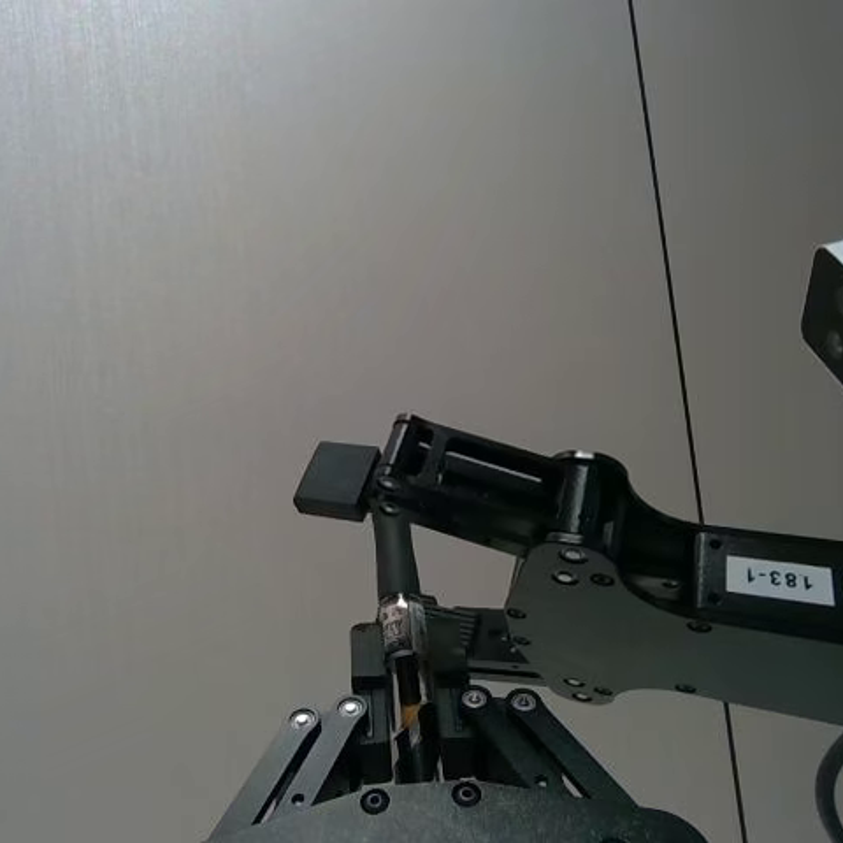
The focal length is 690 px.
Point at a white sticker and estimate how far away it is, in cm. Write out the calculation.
Position in the image: (761, 578)
Edge pixels: (727, 574), (833, 587)
Size in the image = sqrt((833 - 727)^2 + (587 - 574)^2) = 107 px
Actual size ≈ 2.1 cm
Depth = focal length * actual size / size in the image = 690 * 2.1 / 107 = 13.5 cm
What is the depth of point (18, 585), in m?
0.339
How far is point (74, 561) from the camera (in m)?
0.349
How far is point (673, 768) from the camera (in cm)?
46.4
